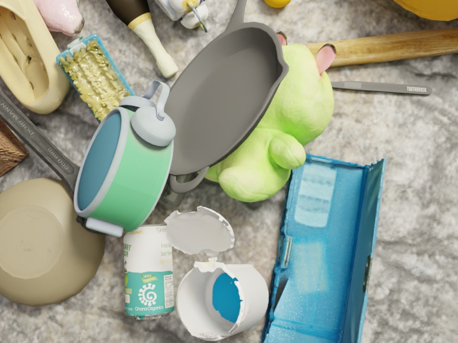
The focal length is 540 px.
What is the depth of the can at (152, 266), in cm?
61.7
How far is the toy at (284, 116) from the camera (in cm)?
61.1
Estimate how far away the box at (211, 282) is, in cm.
56.8
